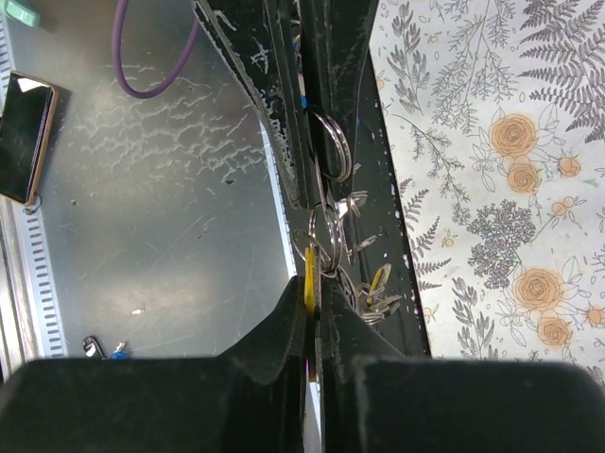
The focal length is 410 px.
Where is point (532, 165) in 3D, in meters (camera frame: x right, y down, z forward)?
(0.215, -0.057, 0.373)

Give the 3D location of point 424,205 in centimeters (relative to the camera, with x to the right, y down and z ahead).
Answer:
(12.3, -2.1, 40.5)

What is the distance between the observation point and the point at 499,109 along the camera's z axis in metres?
0.381

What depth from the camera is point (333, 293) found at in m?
0.118

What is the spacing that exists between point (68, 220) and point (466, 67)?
1.686 ft

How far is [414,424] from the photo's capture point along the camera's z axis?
0.029 metres

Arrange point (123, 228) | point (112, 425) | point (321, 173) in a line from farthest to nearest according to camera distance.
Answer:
point (123, 228) > point (321, 173) > point (112, 425)

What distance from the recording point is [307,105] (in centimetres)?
11.0

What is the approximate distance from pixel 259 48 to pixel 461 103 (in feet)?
1.143

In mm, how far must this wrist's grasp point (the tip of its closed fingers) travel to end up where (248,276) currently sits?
326

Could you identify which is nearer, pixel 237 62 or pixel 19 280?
pixel 237 62

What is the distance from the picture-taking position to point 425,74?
401 millimetres

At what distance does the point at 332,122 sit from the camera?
0.108 metres

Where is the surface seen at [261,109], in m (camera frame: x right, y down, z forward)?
(-0.010, -0.030, 0.106)

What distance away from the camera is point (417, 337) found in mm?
411

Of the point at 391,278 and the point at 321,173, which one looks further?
the point at 391,278

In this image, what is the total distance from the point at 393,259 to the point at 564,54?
24.6 cm

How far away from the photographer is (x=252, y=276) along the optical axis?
46.4 centimetres

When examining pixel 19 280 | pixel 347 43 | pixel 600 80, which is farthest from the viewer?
pixel 19 280

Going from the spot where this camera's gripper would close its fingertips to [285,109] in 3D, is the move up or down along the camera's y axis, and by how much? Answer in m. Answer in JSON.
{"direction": "up", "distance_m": 0.050}

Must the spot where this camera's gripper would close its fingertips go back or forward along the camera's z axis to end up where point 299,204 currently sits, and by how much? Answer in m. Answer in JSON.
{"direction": "back", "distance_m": 0.021}

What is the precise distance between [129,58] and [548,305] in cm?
54.2

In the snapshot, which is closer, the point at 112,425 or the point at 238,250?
the point at 112,425

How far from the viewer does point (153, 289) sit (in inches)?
19.98

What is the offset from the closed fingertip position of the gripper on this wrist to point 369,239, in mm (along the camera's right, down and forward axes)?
(64, -7, 269)

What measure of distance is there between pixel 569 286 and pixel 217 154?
0.385m

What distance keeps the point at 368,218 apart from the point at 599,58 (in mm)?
253
